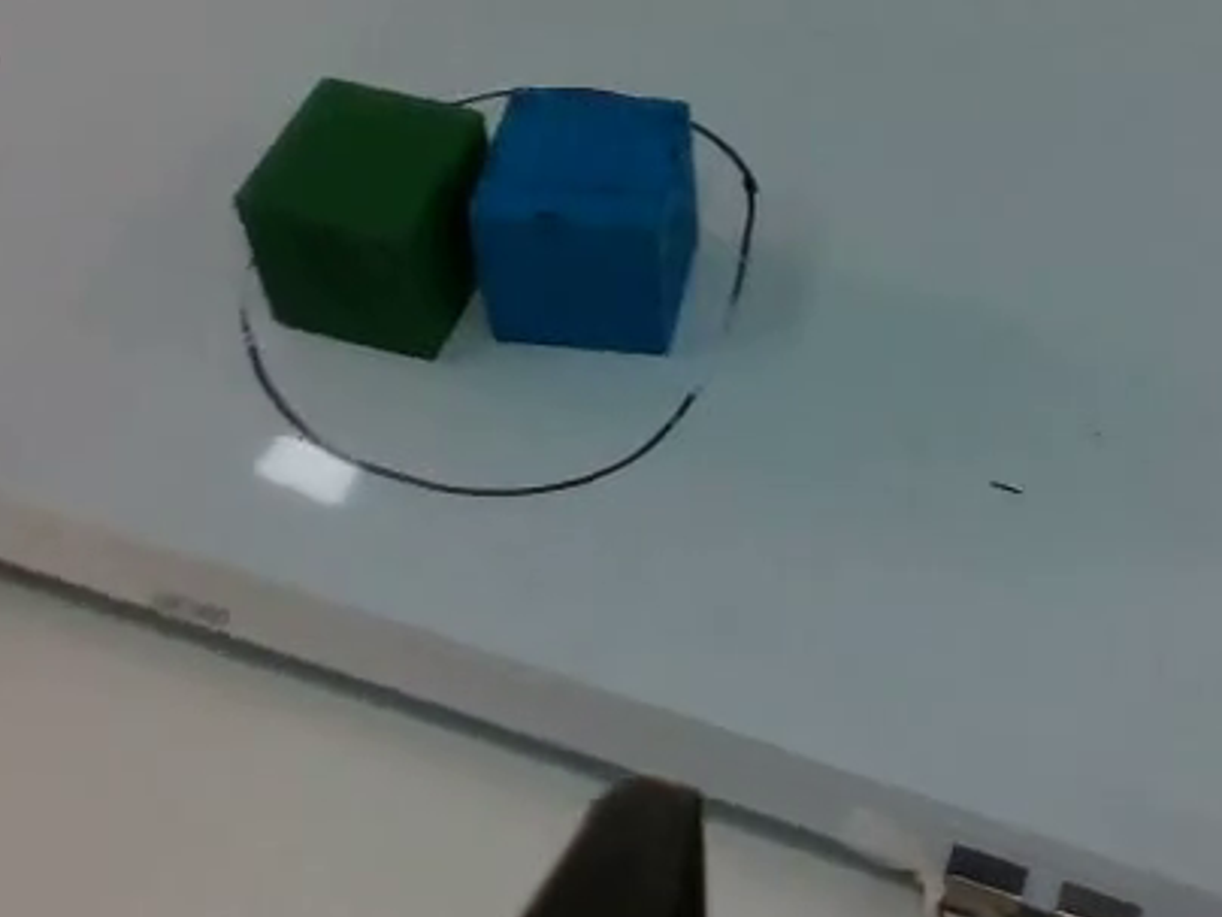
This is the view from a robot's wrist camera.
To end up at the white board at 1132,167, should the blue cube at 588,195 be nudged left or right?
=> Right
Along the camera's axes, how far is it from the green cube at 352,210 to the white board at 1132,167 in each of left/right, up/down and forward/back? (in centimetres)
=> Right: 21.5cm, then up: 2.1cm, then forward: 7.7cm
Is the width of the green cube at 352,210 larger than 3cm?
=> Yes
